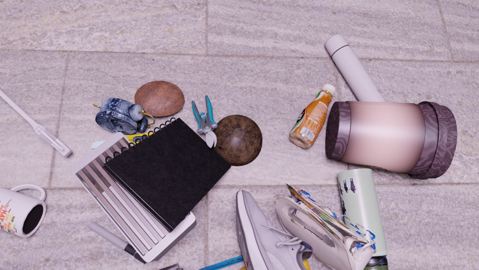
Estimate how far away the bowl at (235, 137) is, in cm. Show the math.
Edges: (237, 114), (237, 166)
Actual span across the view ≈ 11.6 cm
Apparent span = 166 - 114 = 52 px
Focal length ≈ 340 px
Depth = focal length × actual span / apparent span = 340 × 11.6 / 52 = 75.8 cm
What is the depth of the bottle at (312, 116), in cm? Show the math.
Edges: (332, 85), (297, 145)
Actual span across the view ≈ 16.5 cm
Apparent span = √((332 - 297)² + (145 - 85)²) = 69 px
Depth = focal length × actual span / apparent span = 340 × 16.5 / 69 = 81.3 cm
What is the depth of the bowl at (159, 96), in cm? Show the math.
Edges: (134, 98), (184, 98)
Actual span across the view ≈ 11.5 cm
Apparent span = 184 - 134 = 50 px
Depth = focal length × actual span / apparent span = 340 × 11.5 / 50 = 78.2 cm
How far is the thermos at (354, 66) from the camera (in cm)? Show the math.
Edges: (330, 37), (372, 101)
Actual span across the view ≈ 19.3 cm
Apparent span = √((372 - 330)² + (101 - 37)²) = 77 px
Depth = focal length × actual span / apparent span = 340 × 19.3 / 77 = 85.2 cm
